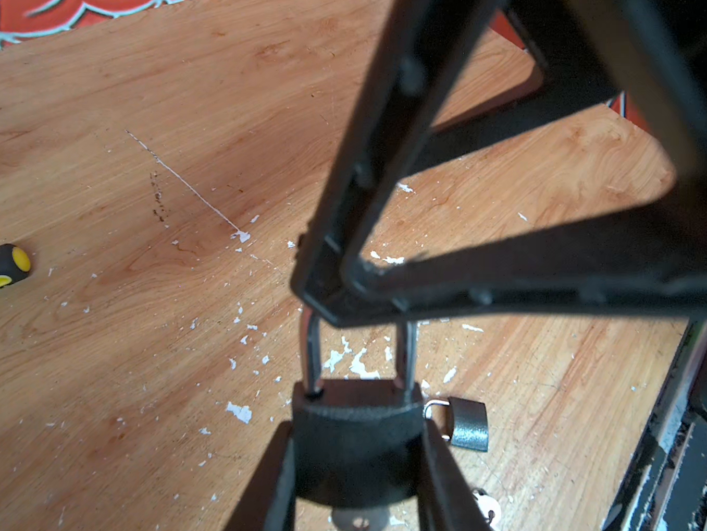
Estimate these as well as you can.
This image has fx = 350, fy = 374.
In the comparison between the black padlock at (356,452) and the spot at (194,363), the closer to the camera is the black padlock at (356,452).
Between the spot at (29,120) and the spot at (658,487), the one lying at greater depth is the spot at (29,120).
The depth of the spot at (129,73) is 40 centimeters.
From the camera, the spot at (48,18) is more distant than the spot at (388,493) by 33 centimeters.
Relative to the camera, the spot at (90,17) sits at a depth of 44 centimeters.
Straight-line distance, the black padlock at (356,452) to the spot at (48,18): 60 centimeters.
